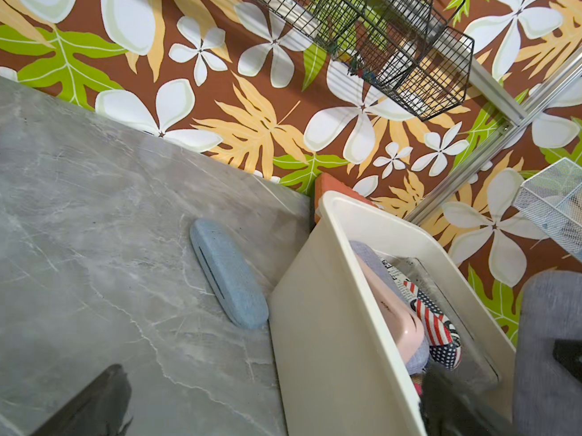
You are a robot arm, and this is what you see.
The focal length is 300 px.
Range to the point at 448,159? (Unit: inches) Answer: 32.0 in
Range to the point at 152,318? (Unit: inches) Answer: 12.3 in
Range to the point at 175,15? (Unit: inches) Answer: 17.8 in
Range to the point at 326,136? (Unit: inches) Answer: 26.4 in
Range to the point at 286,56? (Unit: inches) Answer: 21.0 in
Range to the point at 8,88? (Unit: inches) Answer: 15.9 in
